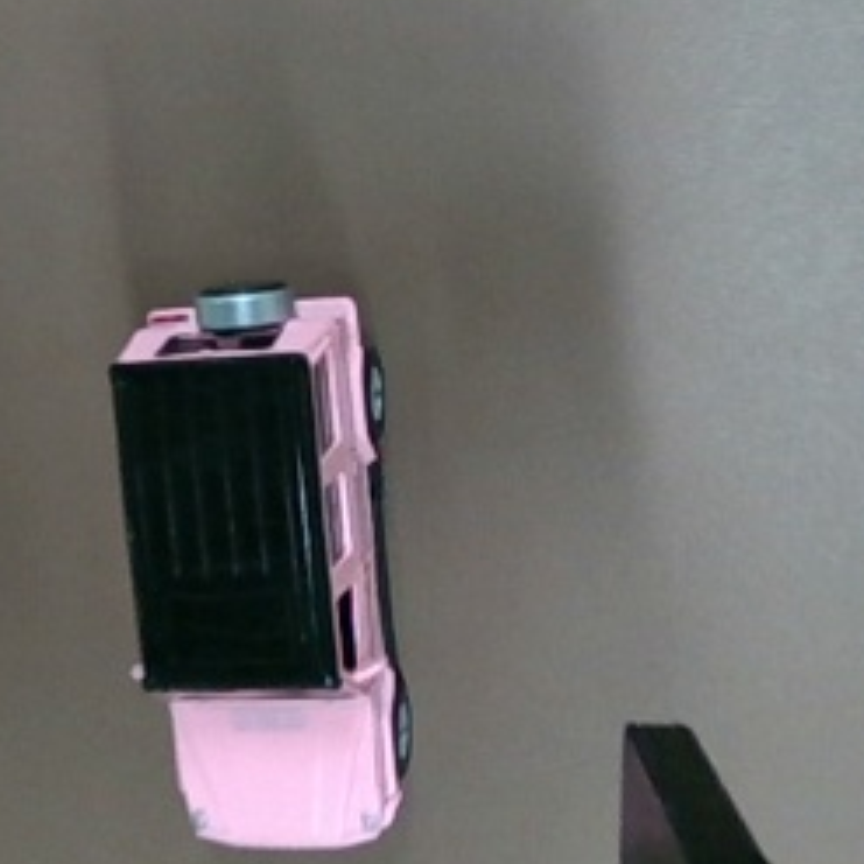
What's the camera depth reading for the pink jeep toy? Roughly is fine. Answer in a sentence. In camera coordinates, the pink jeep toy has a depth of 28 cm.
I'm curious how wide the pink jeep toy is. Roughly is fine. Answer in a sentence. The true width of the pink jeep toy is 6 cm.
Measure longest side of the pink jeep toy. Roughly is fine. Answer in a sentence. Taking its longest dimension, the pink jeep toy measures about 13 cm.
